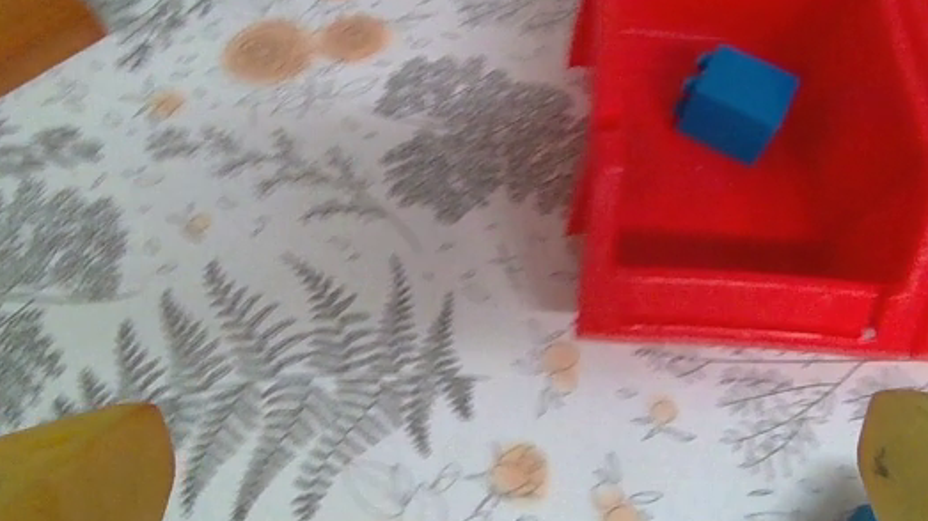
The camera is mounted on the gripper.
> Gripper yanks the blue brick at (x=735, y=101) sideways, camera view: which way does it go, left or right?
left
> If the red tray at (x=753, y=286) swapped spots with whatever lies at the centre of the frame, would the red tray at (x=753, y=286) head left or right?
left
